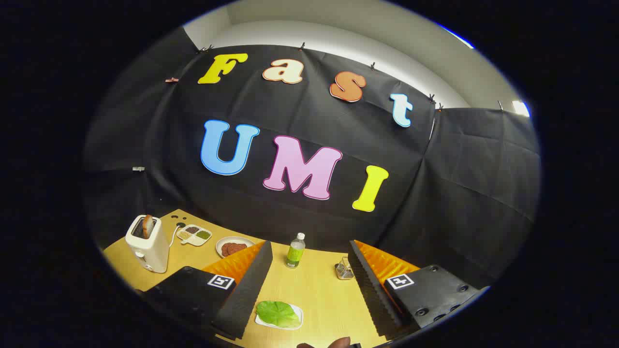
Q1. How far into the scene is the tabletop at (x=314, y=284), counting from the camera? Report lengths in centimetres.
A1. 52.6

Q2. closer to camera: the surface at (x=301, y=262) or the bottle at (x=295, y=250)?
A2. bottle at (x=295, y=250)

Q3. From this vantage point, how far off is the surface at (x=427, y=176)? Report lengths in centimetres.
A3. 75.3

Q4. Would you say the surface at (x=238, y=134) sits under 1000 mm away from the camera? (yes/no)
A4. yes

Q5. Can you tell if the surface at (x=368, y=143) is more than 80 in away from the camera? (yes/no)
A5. no

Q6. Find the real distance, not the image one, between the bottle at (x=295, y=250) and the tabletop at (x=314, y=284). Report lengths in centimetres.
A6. 20.0

